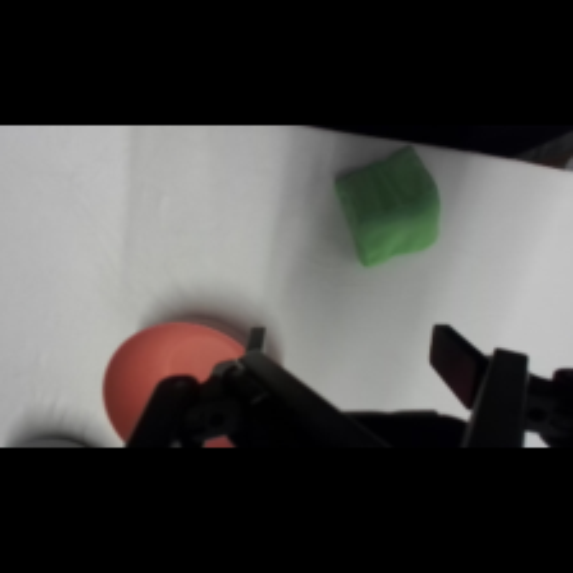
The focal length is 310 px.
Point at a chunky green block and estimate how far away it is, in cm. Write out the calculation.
Location: (390, 208)
Edges: (378, 163), (407, 251)
Size in the image = √((407 - 378)² + (251 - 163)²) = 93 px
Actual size ≈ 8.8 cm
Depth = focal length × actual size / size in the image = 310 × 8.8 / 93 = 29.3 cm
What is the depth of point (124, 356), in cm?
31.4
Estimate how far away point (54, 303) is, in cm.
36.0
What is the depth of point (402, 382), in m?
0.36
